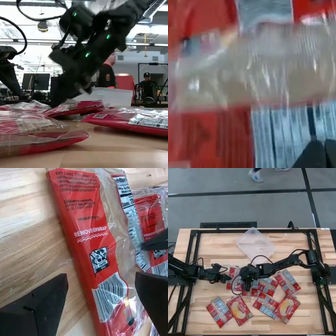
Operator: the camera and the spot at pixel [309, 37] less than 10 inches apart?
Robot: Yes.
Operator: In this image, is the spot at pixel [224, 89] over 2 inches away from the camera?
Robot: Yes.
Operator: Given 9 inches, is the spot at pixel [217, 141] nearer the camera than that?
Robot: Yes.
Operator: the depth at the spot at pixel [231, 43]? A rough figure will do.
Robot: Around 6 inches.
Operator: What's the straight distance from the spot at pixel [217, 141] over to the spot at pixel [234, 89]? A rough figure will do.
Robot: Around 1 inch.
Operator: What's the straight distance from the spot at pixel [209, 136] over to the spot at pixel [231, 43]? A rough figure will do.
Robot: Around 2 inches.
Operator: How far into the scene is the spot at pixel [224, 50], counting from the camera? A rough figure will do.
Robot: Around 6 inches.
